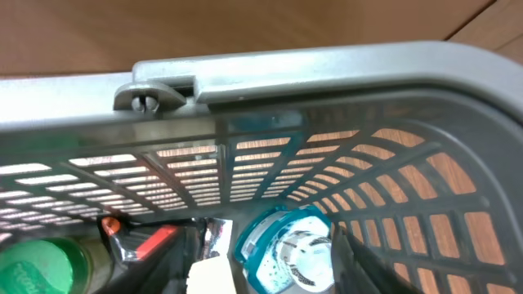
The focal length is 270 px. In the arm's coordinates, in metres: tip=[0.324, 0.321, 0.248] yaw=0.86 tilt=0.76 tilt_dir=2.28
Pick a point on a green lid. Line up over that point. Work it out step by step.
Green lid: pixel (37, 265)
Where the gripper would land: (232, 231)
Offset right in the image: about -0.155 m
Offset up in the image: about -0.028 m
Image right, in the arm's axes = (cos(yaw), sin(yaw)) = (cos(0.86), sin(0.86)) = (0.652, 0.758)
Image up, in the arm's axes = (-sin(yaw), cos(yaw)) = (-0.758, 0.652)
Move = offset right * image right + offset up * image up = -0.155 * (0.652, 0.758) + (-0.028) * (-0.758, 0.652) = (-0.080, -0.136) m
Target = tip + move = (0.324, 0.321) + (-0.080, -0.136) = (0.244, 0.185) m
Distance to move = sqrt((-0.080)^2 + (-0.136)^2) = 0.158 m
Lined up to begin with (within 0.02 m)? 0.158 >= 0.02, so no
